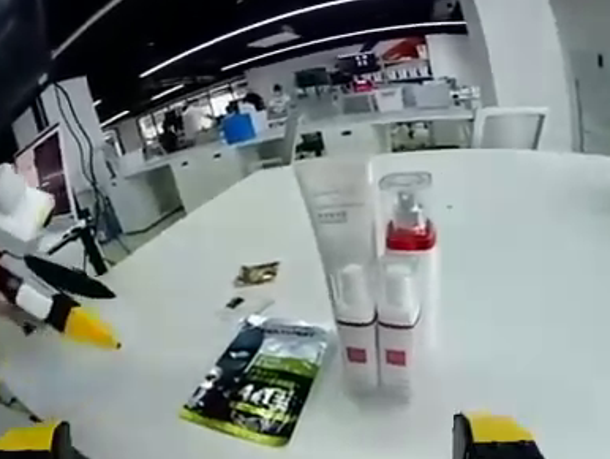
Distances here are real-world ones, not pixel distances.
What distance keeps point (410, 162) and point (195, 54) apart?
16.974 ft

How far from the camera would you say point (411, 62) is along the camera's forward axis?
4.901 m

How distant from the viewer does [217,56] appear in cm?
506.8

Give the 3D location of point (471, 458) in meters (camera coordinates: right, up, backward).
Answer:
(0.050, -0.061, -0.069)

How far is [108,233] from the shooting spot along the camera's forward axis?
11.722ft

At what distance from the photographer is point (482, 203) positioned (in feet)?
1.962

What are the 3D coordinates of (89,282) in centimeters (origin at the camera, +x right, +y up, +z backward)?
(-25.5, -5.7, -33.2)

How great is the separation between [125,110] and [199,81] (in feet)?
4.428

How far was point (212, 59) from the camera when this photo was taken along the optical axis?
5.063m

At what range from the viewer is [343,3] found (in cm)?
415.2

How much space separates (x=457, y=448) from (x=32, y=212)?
342mm

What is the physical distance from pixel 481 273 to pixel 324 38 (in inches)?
223.35

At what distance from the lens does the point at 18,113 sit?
475mm

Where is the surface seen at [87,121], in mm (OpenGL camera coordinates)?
(-2977, 1664, -3814)

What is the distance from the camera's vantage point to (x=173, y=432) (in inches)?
9.63

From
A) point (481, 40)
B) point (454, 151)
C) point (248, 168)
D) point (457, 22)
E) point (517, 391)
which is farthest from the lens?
point (457, 22)

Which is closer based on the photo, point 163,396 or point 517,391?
point 517,391

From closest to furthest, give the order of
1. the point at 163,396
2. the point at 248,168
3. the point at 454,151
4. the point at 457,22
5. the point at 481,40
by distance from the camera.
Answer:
1. the point at 163,396
2. the point at 454,151
3. the point at 481,40
4. the point at 248,168
5. the point at 457,22

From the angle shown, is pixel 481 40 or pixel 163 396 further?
pixel 481 40

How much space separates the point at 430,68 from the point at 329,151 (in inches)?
145.82

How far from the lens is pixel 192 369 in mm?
326

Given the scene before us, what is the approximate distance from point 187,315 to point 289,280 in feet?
0.508

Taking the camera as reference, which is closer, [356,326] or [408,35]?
[356,326]
